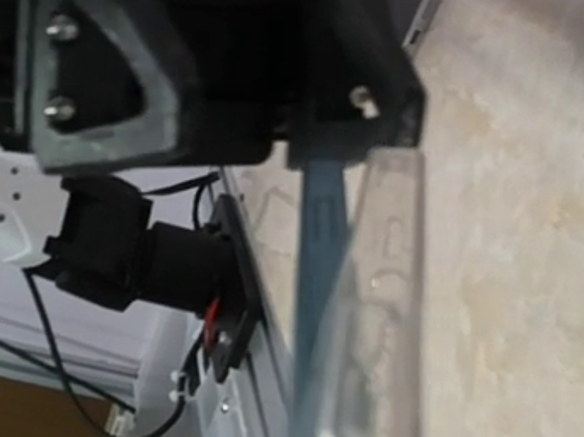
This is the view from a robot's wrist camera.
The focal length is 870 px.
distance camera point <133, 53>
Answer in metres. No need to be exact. 0.19 metres
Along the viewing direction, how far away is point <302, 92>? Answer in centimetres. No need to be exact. 25 centimetres
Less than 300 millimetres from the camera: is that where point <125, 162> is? Yes
